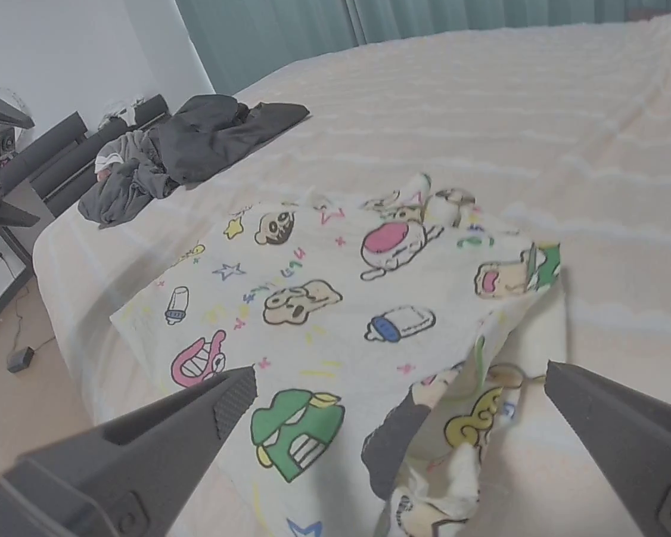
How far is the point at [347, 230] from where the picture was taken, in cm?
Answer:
Close to 21.8 cm.
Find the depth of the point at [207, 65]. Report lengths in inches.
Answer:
It's roughly 87.6 in from the lens.
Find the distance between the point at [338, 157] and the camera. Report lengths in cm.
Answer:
About 40.3 cm.
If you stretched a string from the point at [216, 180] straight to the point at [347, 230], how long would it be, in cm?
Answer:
Around 37.9 cm.
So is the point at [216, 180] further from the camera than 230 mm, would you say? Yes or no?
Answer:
yes
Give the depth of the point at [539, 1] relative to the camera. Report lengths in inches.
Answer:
I'd say 32.9 in.
